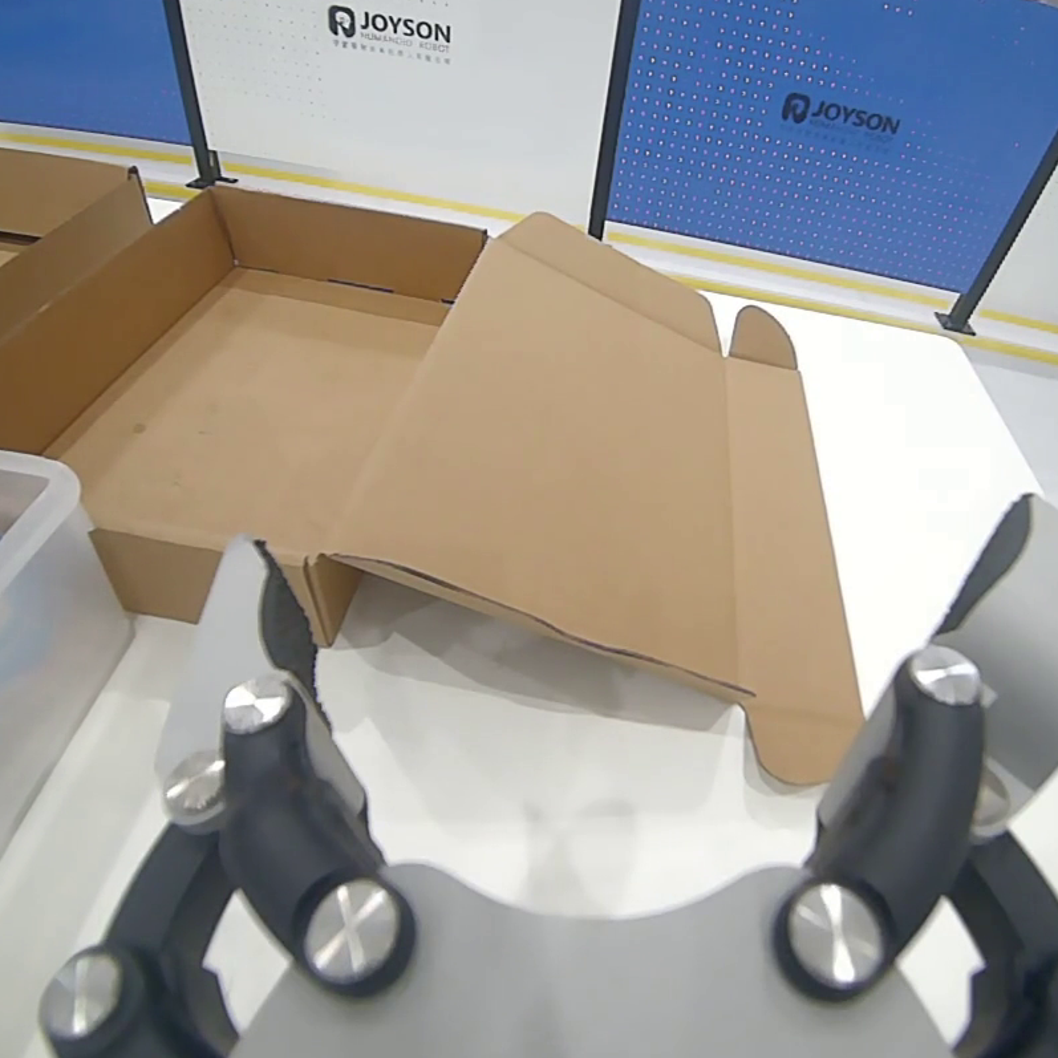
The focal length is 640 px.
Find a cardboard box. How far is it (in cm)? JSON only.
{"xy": [551, 452], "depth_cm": 34.7}
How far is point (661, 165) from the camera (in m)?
2.221
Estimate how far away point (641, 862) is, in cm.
25.8
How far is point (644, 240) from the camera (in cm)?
242.8
